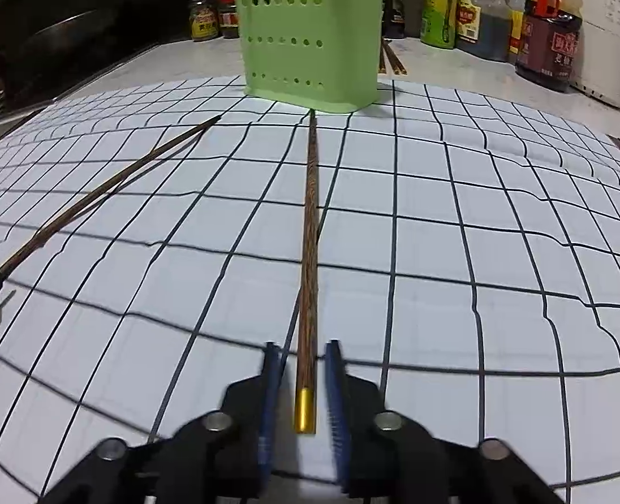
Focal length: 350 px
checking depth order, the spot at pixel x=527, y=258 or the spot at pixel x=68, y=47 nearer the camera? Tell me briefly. Pretty sure it's the spot at pixel x=527, y=258.
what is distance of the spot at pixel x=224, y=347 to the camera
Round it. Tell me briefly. 0.14 m.
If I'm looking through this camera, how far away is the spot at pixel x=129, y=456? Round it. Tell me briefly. The camera is 0.06 m from the spot at pixel x=129, y=456.
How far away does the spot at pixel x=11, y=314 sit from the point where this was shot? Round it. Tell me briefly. The spot at pixel x=11, y=314 sits about 0.15 m away.
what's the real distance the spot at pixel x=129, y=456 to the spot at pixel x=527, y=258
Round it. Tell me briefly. I get 0.20 m.
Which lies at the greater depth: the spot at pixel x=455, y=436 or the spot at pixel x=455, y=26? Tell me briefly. The spot at pixel x=455, y=26.
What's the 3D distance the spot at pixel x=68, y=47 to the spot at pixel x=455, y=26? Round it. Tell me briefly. That's roughly 0.84 m.
